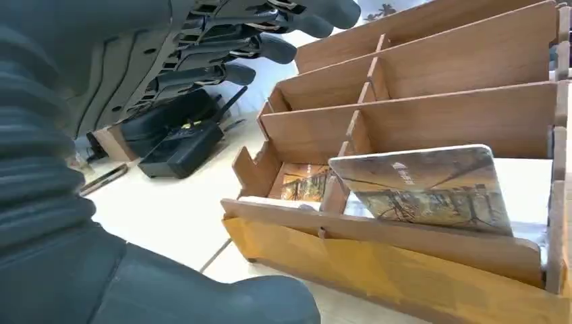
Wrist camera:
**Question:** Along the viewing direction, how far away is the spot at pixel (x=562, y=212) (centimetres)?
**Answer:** 10.1 centimetres.

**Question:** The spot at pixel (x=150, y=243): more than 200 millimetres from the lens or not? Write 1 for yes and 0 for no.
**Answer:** 1

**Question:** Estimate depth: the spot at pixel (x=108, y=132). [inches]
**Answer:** 33.4 inches.

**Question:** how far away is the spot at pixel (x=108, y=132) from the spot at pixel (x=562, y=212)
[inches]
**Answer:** 38.2 inches.

